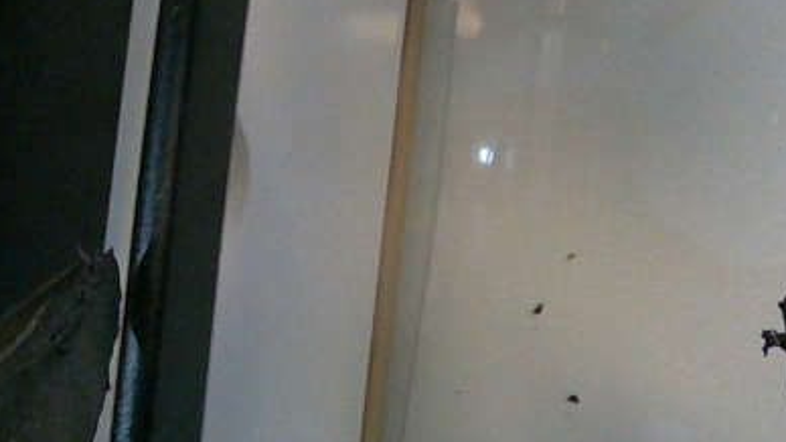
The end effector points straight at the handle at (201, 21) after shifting 31 mm to the left and 26 mm up.
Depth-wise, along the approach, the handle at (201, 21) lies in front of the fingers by 22 mm.
